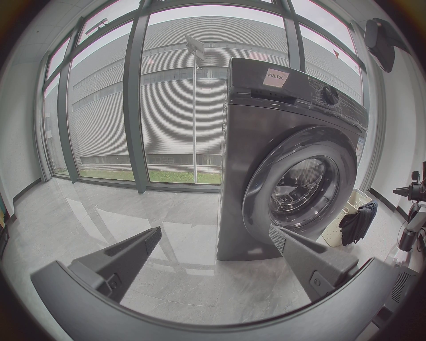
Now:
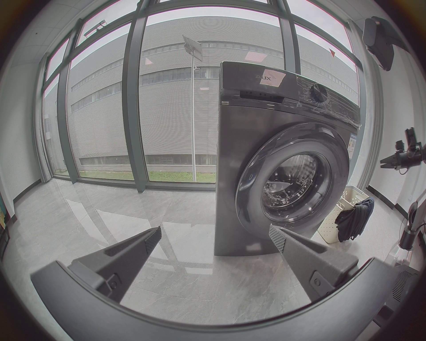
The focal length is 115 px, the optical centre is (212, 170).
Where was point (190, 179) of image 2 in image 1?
[191, 179]
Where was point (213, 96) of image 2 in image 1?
[215, 96]
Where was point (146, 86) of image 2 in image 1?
[147, 85]
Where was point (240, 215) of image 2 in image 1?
[246, 221]
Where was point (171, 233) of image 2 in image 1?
[173, 236]
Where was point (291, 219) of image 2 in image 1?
[297, 223]
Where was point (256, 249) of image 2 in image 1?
[259, 252]
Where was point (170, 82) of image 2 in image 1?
[173, 81]
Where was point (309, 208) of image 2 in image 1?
[316, 212]
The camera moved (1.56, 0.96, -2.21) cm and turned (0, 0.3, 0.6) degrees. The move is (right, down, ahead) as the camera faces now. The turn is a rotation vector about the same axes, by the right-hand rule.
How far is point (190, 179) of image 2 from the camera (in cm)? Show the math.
Same point in image 1: (191, 179)
Lens distortion: small
With the camera's turn undone = (191, 179) rotated by (0, -0.3, -0.6) degrees = (190, 179)
Parallax in x = 190 - 190 = 0 px, too small to triangulate
Depth by eye ≈ 122.3 cm
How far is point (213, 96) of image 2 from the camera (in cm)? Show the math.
Same point in image 1: (215, 96)
Lens distortion: too large to triangulate
Depth by eye ≈ 89.4 cm
